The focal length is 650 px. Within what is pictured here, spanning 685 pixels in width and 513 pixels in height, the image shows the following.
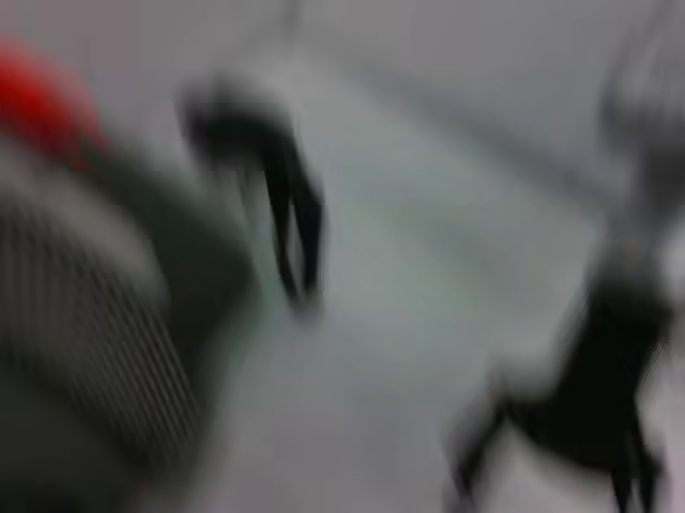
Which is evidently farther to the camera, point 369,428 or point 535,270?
point 535,270

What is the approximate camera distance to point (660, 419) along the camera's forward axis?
0.536 metres

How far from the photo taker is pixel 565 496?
1.495 feet

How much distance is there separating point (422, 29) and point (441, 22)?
2.5 cm

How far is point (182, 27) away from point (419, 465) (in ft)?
1.546

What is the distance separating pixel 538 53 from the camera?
77.0 cm

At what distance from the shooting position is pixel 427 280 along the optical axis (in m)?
0.555

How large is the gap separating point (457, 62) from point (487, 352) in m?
0.429

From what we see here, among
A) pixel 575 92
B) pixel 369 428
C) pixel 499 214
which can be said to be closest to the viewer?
pixel 369 428

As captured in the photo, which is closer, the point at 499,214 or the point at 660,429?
the point at 660,429

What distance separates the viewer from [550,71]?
0.777m

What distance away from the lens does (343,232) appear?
0.561m

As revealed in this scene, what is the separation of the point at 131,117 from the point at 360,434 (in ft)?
1.081

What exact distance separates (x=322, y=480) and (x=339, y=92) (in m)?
0.435

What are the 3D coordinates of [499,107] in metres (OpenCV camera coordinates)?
(0.199, -0.186, 0.791)

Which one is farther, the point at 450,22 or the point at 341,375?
the point at 450,22

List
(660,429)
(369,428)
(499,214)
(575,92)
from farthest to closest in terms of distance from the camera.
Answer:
1. (575,92)
2. (499,214)
3. (660,429)
4. (369,428)

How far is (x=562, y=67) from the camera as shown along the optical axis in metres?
0.768

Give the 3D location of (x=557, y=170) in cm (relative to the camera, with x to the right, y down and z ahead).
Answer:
(25.2, -10.2, 74.3)

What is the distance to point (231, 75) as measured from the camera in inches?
25.96

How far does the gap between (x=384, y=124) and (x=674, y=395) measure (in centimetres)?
37.4

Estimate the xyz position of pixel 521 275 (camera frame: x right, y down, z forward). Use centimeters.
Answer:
(17.2, 1.3, 60.2)

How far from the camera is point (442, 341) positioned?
51.5cm
